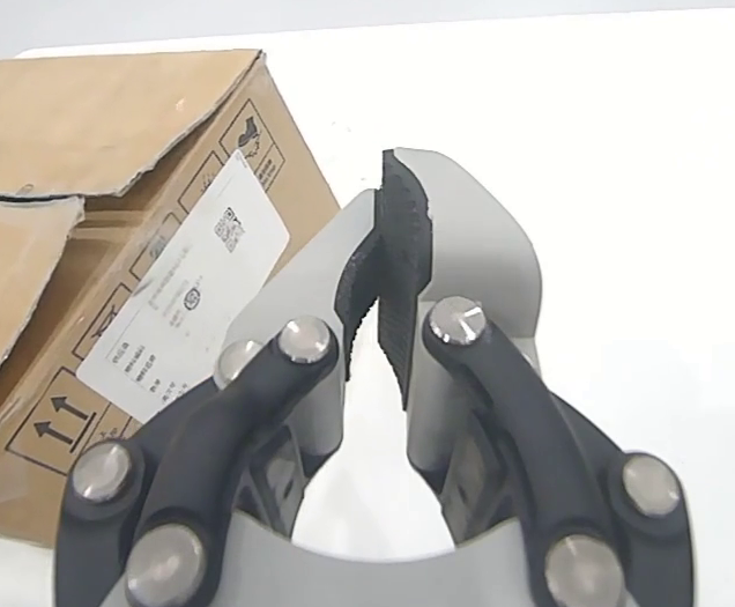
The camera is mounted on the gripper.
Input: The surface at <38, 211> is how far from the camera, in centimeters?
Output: Looks like 24.2 cm.
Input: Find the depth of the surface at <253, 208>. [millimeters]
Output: It's 295 mm away.
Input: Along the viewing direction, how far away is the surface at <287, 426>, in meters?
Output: I'd estimate 0.084 m.
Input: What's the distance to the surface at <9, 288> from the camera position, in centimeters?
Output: About 22.3 cm.
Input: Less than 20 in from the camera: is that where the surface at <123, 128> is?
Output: yes
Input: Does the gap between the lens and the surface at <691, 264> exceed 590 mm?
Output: no
